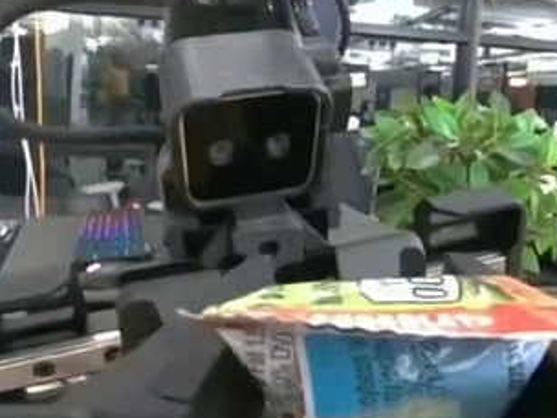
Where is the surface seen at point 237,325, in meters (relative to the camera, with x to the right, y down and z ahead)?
(-0.005, 0.015, 0.077)

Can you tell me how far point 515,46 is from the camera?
354.0cm

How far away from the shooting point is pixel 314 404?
0.073m

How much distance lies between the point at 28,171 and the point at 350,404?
3.889m

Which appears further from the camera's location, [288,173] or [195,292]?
[288,173]

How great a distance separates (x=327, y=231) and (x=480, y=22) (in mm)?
3699

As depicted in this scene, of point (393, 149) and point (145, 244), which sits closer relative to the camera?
point (393, 149)

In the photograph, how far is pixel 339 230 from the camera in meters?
0.210

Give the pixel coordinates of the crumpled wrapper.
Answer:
(402, 330)

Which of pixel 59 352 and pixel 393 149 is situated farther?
pixel 393 149

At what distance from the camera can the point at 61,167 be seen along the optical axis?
3666mm

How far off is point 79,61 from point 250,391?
390.4 cm

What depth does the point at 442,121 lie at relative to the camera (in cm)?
54.0

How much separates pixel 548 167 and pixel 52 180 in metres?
3.530

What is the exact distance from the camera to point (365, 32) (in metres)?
3.517

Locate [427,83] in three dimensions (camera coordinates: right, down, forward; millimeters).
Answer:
(926, -777, 3584)

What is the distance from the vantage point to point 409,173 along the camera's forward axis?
1.878 ft

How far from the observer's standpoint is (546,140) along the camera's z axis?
0.553 meters
